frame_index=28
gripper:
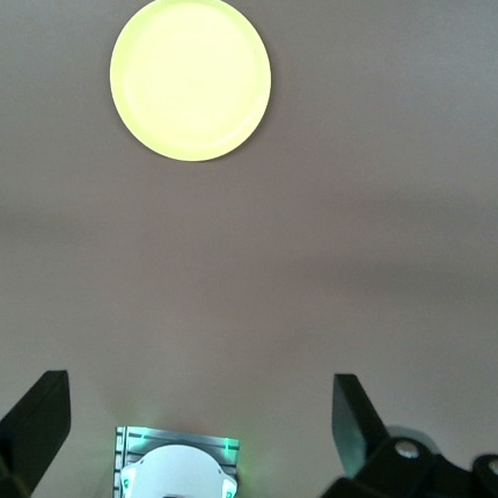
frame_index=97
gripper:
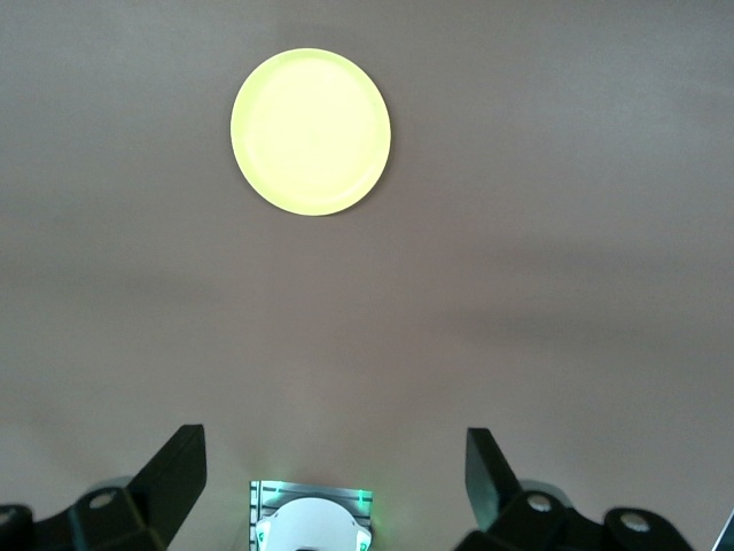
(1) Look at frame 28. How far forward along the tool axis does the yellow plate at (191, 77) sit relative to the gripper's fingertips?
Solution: 15.1 inches.
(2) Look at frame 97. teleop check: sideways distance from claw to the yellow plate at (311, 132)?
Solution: Left by 2.1 inches.
